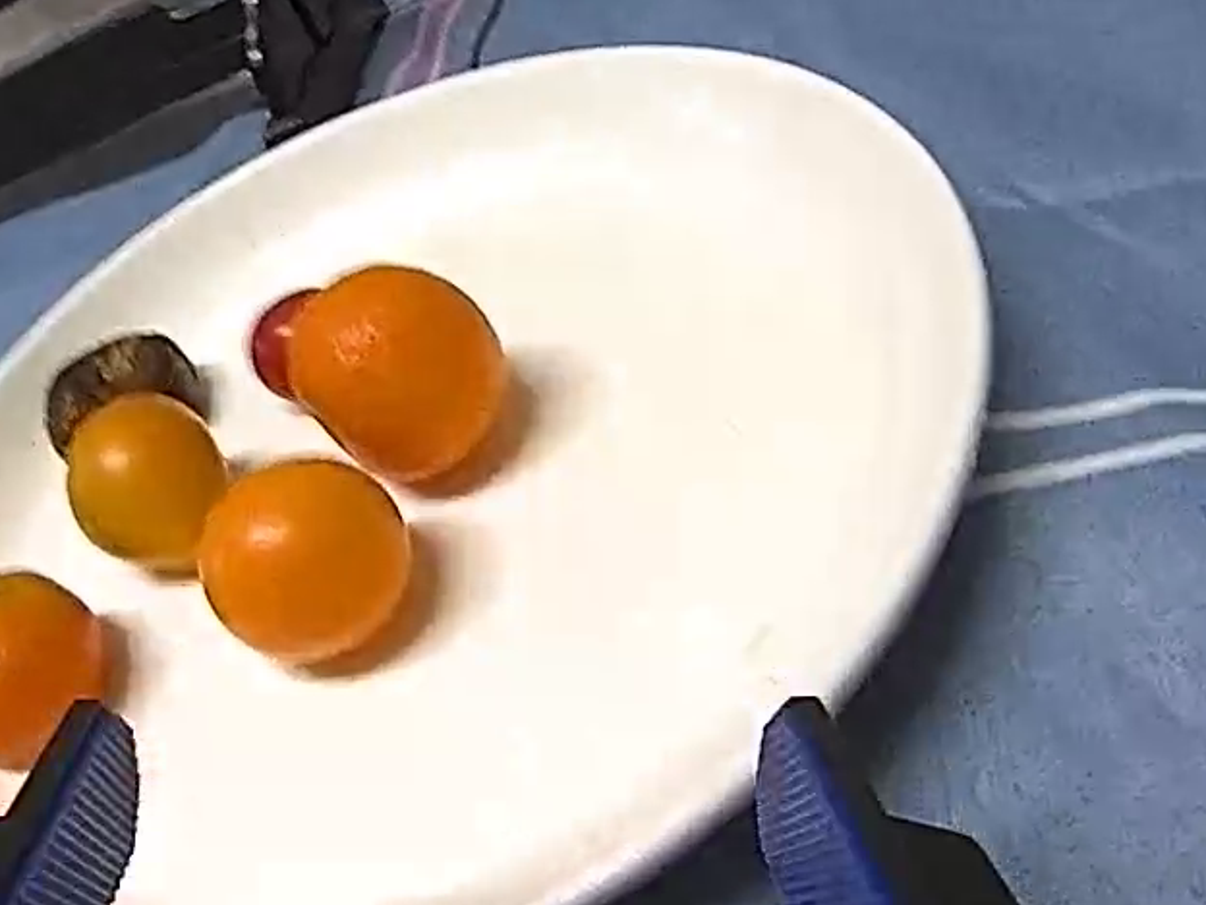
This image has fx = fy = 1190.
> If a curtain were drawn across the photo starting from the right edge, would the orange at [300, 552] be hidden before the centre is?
No.
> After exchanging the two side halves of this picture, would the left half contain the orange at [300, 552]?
No.
